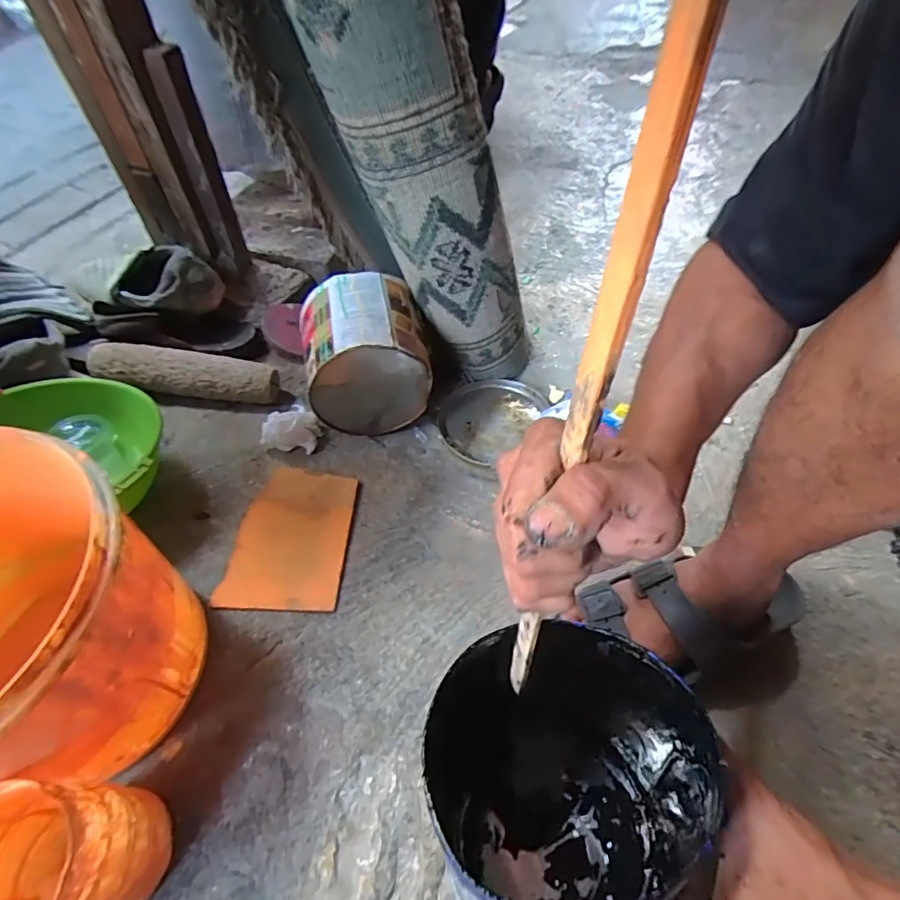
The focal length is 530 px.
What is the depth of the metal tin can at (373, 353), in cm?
67.5
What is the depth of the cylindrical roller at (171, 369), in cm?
69.5
